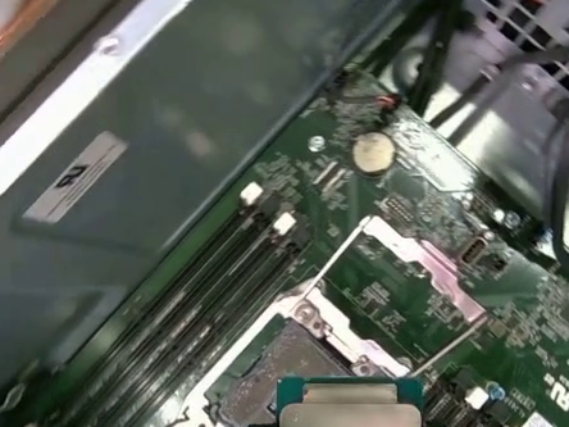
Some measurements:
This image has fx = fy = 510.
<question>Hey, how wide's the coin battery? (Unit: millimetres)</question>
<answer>21</answer>
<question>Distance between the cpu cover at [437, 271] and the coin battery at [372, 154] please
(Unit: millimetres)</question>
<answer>64</answer>
